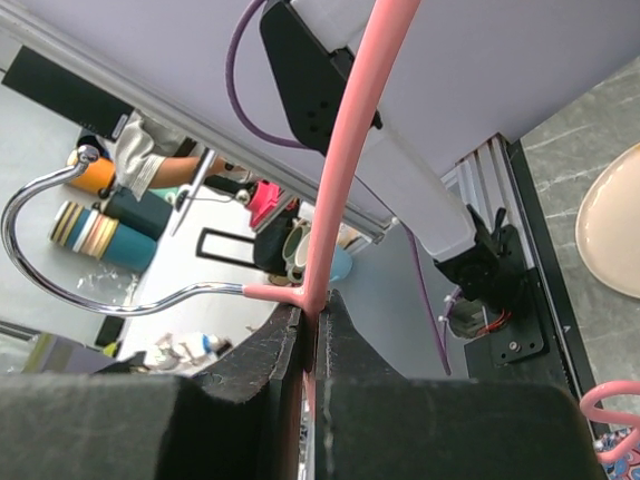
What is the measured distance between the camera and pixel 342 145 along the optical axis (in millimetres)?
97

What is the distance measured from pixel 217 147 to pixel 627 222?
0.61 m

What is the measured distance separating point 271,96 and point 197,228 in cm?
174.5

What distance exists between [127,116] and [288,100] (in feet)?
2.16

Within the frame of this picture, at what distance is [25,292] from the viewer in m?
2.29

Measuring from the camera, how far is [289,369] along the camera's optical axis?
0.08 meters

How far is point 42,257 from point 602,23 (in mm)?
2637

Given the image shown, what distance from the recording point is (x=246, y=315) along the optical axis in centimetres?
236.9

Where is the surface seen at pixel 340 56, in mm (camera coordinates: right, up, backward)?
(16, 144, -342)

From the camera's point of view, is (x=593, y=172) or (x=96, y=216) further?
(x=96, y=216)

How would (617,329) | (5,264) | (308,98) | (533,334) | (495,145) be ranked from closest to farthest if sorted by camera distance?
(308,98) < (617,329) < (533,334) < (495,145) < (5,264)

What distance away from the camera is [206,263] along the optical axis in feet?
7.34

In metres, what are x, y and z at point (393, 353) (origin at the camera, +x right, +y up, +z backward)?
(0.122, -0.190, -0.726)

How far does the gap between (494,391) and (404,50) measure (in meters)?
0.68

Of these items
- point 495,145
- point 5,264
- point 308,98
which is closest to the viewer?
point 308,98

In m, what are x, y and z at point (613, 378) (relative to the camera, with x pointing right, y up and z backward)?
(0.301, -0.142, -0.437)

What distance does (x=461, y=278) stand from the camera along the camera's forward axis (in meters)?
0.52

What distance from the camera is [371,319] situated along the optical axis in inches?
32.09

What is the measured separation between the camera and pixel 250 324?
2.36 m

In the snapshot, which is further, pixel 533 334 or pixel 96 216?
pixel 96 216

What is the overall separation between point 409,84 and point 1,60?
3040mm

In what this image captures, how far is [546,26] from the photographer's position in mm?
591

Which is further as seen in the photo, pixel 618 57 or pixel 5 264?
pixel 5 264
